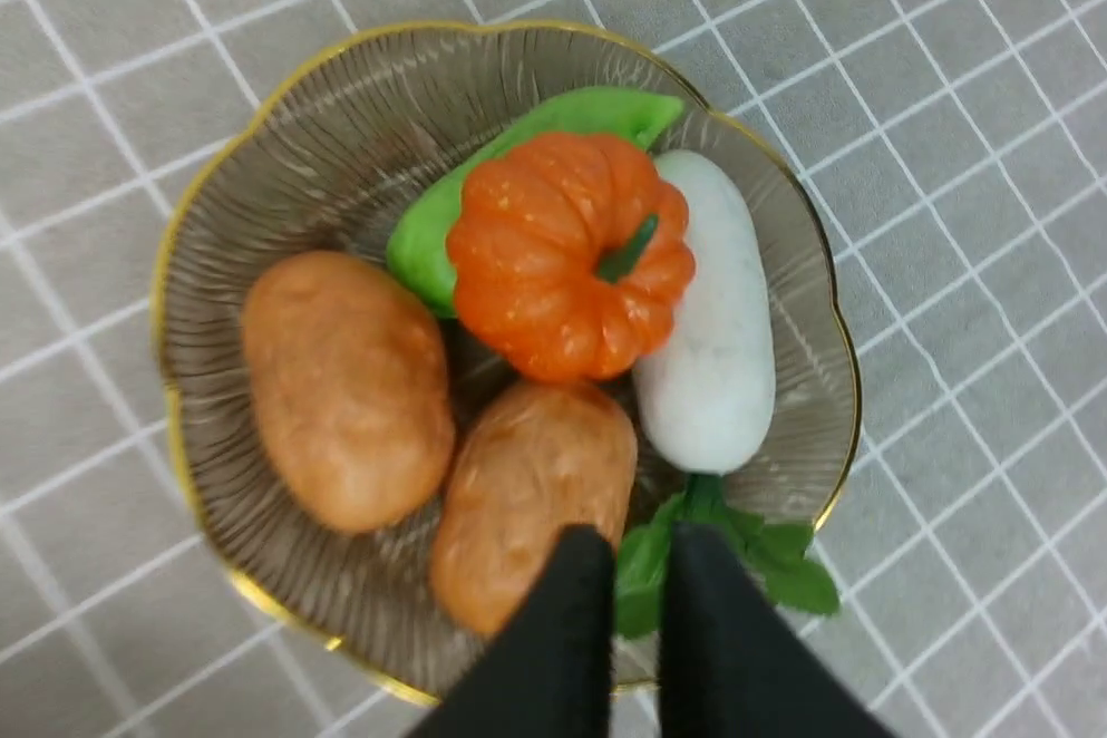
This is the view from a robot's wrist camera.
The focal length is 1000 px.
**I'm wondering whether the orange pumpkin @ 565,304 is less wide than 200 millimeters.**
yes

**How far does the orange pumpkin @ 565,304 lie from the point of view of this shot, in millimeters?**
293

